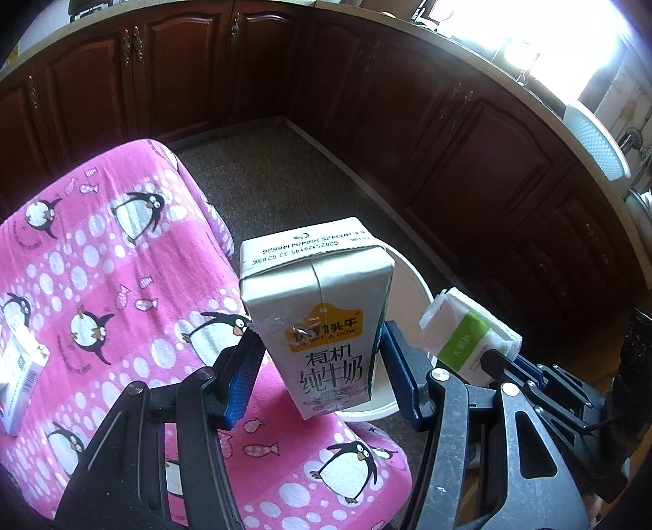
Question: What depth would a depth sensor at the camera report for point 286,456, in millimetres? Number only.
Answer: 139

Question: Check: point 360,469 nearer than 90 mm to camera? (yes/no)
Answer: No

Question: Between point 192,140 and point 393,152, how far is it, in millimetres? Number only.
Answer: 952

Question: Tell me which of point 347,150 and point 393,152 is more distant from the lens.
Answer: point 347,150

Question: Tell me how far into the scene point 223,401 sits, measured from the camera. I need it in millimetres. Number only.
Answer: 67

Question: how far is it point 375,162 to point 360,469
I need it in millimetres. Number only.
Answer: 1084

